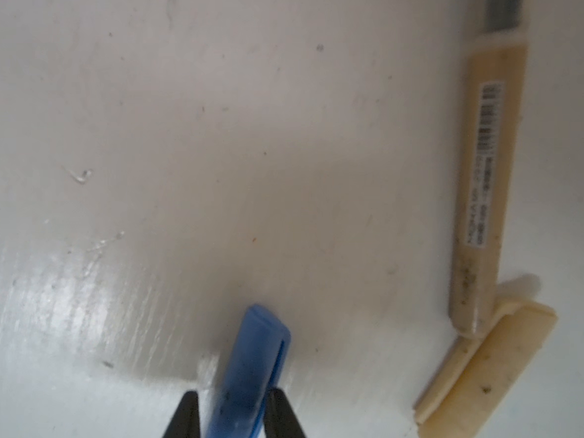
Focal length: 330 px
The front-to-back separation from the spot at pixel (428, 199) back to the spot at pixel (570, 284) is 2.3 cm.
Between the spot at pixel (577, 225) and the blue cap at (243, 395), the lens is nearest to the blue cap at (243, 395).
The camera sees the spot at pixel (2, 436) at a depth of 8.6 cm.
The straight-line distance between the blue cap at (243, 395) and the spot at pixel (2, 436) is 7.4 cm.
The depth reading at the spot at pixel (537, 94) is 11.2 cm.
